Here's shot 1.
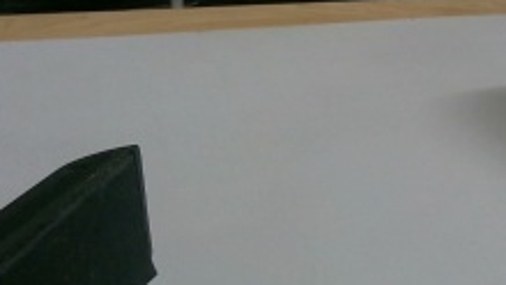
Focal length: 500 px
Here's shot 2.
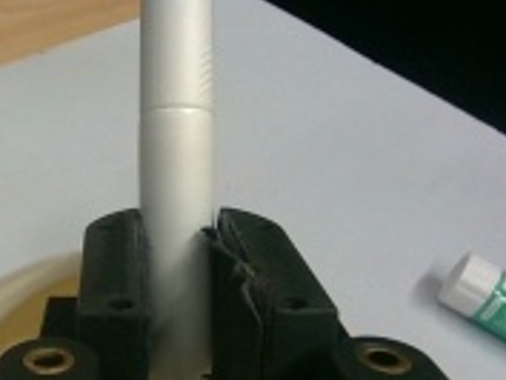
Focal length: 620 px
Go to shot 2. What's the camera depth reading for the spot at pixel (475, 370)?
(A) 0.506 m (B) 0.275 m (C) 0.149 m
(B)
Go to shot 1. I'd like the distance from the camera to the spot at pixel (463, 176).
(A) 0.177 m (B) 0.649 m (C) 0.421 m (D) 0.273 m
(D)
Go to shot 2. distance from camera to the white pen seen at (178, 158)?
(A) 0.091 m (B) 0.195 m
(A)
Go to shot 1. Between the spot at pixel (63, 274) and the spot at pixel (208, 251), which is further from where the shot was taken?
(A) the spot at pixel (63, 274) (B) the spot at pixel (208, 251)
(B)
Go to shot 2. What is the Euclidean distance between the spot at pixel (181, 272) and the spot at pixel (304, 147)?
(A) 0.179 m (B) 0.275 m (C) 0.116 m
(B)
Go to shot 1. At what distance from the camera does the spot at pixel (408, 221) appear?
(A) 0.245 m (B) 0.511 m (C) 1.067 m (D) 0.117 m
(A)
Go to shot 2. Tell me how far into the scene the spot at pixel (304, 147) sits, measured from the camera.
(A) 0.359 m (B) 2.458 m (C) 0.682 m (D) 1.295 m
(A)
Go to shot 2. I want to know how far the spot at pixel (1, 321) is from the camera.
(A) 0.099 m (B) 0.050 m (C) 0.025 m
(A)
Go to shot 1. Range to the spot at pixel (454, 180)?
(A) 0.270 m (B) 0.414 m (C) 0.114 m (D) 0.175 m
(A)
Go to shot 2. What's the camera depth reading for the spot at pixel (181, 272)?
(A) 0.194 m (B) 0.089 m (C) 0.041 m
(B)
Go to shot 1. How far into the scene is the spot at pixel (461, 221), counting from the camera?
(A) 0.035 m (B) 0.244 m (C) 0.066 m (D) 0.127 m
(B)
